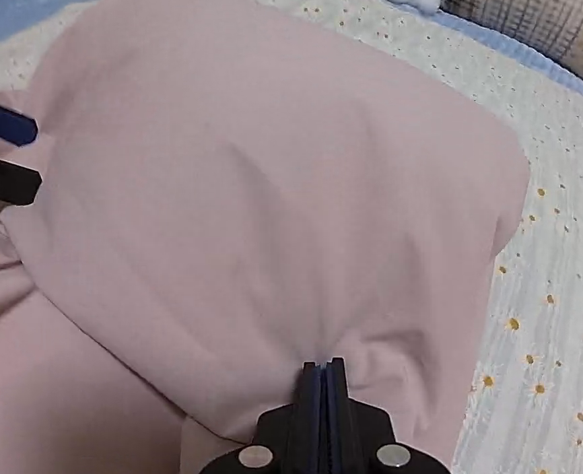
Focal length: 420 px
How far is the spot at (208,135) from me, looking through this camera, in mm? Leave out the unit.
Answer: 142
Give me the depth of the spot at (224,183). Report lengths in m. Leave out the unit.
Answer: 0.136
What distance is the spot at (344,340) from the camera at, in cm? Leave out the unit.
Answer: 12.3
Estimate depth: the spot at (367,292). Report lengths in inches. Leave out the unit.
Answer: 5.0
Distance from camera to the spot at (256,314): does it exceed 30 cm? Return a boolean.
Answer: false
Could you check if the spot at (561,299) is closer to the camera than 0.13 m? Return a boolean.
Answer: false
